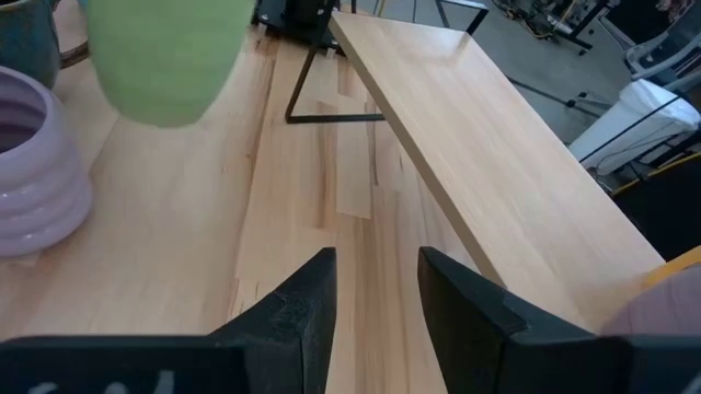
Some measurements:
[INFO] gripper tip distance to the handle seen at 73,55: 0.37 m.
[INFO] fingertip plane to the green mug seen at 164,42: 0.10 m.
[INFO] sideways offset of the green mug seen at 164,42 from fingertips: Left: 0.11 m.
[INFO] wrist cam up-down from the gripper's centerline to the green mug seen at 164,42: Up: 0.07 m.
